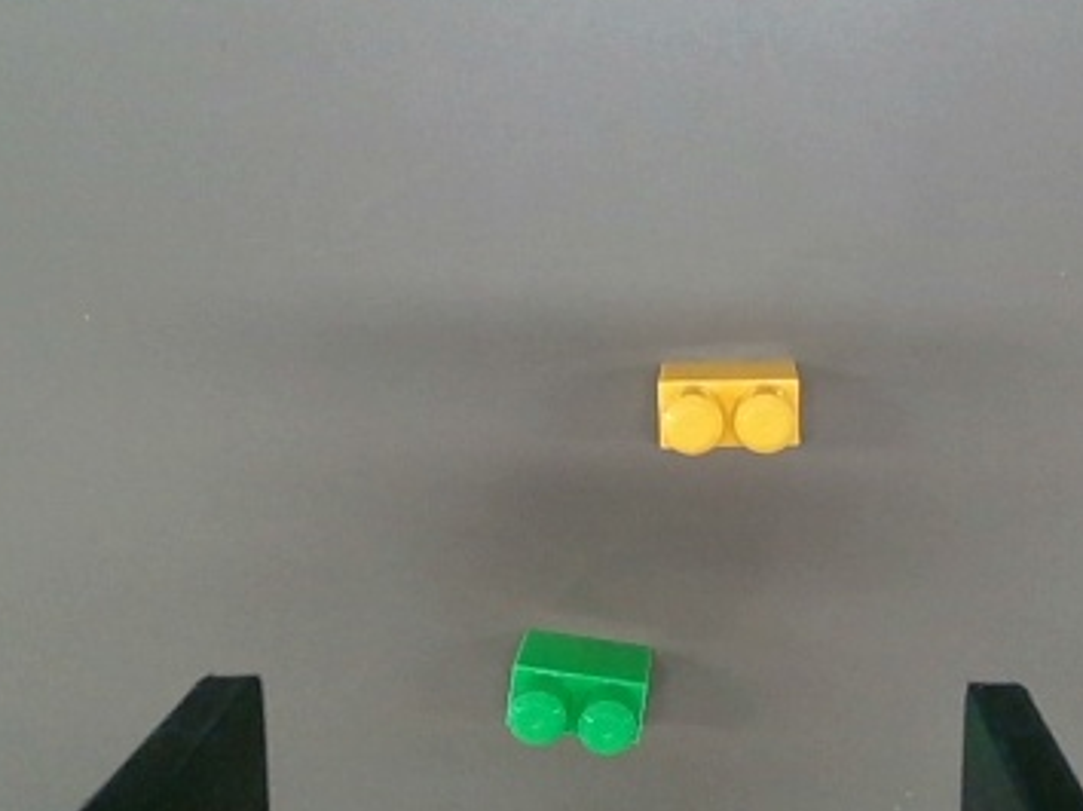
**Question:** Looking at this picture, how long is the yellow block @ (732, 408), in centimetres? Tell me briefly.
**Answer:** The overall length of the yellow block @ (732, 408) works out to 6.3cm.

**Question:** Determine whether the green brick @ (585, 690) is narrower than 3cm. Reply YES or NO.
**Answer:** NO

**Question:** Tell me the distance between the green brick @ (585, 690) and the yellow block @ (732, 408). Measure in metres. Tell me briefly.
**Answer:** The yellow block @ (732, 408) lies at a distance from the green brick @ (585, 690) of about 0.144m.

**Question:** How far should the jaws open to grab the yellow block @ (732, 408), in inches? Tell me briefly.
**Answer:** The physical width of the yellow block @ (732, 408) comes out to 1.6in.

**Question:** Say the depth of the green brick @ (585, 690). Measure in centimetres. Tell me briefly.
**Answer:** The green brick @ (585, 690) lies at roughly 53.2cm from the camera.

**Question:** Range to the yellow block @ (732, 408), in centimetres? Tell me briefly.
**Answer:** The camera is separated from the yellow block @ (732, 408) by 52.5cm.

